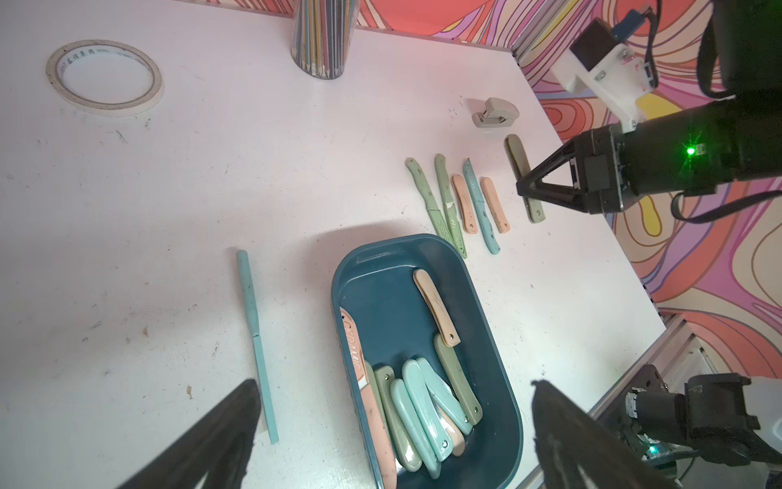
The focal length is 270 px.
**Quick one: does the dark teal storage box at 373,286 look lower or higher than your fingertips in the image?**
higher

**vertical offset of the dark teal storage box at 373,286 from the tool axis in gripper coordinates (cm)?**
down by 10.8 centimeters

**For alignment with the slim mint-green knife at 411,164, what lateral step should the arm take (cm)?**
right by 3.0 centimeters

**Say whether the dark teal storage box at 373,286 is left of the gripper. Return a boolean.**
true

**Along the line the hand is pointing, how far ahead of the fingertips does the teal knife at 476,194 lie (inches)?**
around 15.0 inches

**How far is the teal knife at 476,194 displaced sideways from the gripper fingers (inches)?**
right by 5.6 inches

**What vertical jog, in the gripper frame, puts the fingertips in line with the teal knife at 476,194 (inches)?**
down by 2.2 inches

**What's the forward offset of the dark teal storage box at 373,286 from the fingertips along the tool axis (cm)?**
around 21.1 centimeters

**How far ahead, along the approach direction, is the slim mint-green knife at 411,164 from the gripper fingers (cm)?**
around 37.1 centimeters

